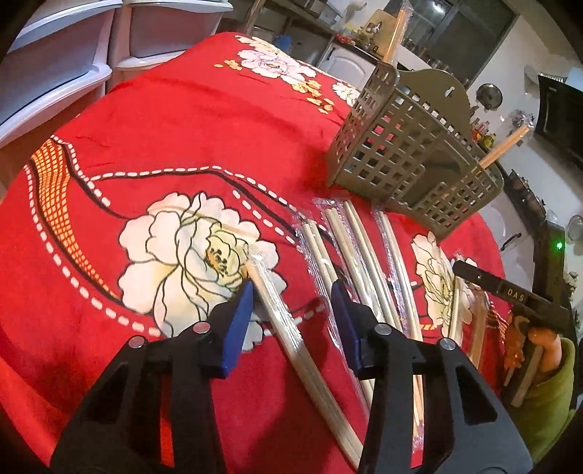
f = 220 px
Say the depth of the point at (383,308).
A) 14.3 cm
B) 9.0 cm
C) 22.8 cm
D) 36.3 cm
A)
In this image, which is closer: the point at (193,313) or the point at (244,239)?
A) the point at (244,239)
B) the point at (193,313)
B)
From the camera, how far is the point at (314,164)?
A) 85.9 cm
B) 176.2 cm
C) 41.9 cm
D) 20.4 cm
D)
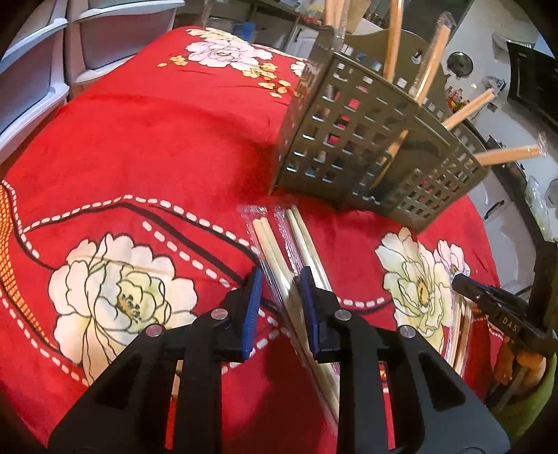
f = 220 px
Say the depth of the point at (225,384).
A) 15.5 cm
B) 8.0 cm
B)
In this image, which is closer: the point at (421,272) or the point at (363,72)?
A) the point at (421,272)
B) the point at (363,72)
B)
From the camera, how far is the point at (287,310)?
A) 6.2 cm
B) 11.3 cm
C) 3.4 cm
B)
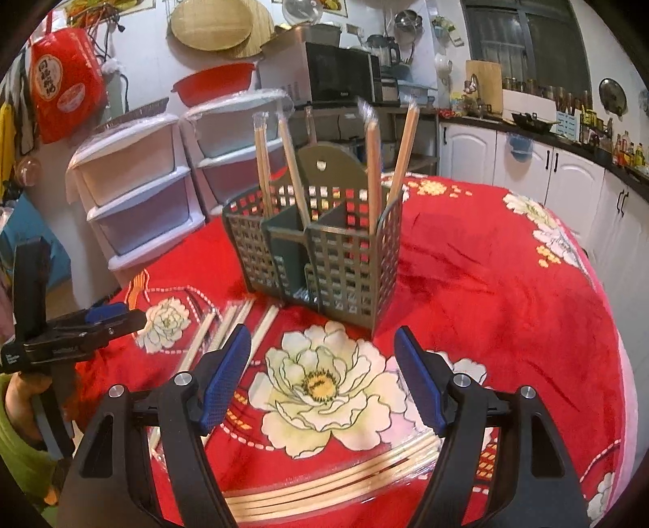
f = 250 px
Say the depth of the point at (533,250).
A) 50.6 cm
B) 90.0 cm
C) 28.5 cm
C)
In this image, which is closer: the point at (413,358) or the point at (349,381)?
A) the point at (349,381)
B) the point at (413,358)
B)
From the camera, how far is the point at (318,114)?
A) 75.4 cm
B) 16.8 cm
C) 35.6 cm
A)
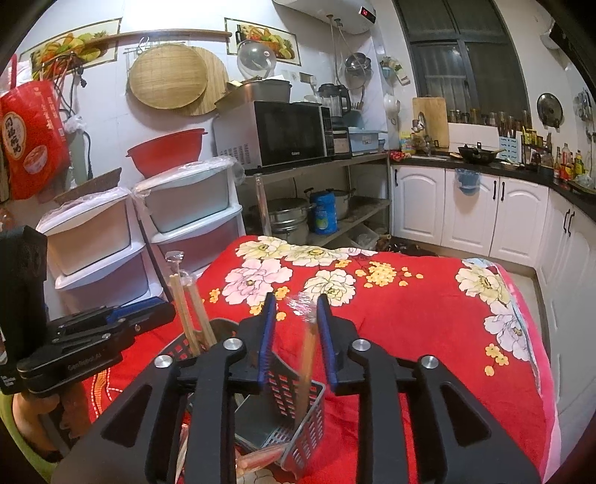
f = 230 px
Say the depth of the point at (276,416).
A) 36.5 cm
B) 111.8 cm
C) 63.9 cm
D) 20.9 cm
D)
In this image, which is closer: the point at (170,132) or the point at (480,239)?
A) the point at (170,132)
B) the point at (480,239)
A)
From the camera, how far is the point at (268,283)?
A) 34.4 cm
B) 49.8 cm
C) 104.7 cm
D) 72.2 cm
B)
